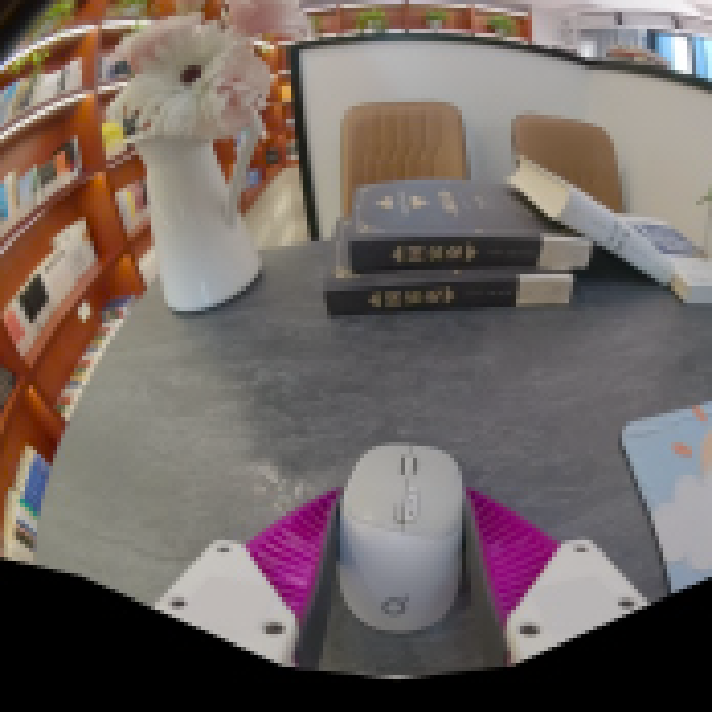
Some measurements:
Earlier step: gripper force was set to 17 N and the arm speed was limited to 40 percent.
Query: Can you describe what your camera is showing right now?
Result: My gripper is around a pale computer mouse on a dark grey table, with books, a white pitcher of flowers, chairs and bookshelves beyond it.
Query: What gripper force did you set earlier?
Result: I set the gripper force to 17 N.
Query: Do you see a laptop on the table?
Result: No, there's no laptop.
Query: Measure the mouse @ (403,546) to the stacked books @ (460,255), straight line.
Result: Approximately 257 mm
